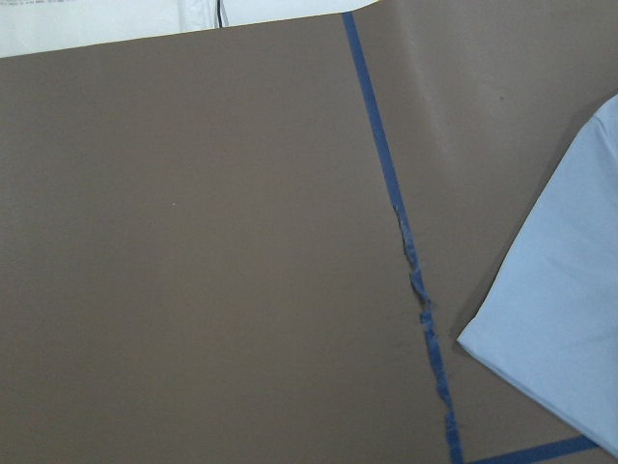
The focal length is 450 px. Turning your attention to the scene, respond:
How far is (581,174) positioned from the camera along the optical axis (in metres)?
0.394

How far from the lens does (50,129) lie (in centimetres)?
37.9

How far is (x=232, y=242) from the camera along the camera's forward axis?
36.1cm

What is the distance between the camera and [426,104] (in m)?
0.406

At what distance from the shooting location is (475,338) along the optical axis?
1.140 feet

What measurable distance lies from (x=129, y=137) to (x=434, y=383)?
0.316m

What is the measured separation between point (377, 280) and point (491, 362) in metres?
0.106

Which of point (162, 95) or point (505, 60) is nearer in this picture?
point (162, 95)

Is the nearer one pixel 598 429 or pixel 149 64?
pixel 598 429

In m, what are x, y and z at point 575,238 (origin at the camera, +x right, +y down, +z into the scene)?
(0.224, 0.003, 0.377)

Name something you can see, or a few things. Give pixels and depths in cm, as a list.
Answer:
- light blue T-shirt (565, 329): 35.5 cm
- white strip (97, 18): 51.4 cm
- brown table cover (192, 250): 35.7 cm

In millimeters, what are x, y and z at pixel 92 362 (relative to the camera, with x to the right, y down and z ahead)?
(-159, 94, 329)

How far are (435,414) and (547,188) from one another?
0.702ft

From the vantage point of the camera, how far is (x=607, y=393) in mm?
342

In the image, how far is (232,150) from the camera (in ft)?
1.257

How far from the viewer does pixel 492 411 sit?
1.097ft

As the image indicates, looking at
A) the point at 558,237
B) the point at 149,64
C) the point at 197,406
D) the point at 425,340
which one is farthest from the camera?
the point at 149,64

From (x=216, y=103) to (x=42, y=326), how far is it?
0.741ft
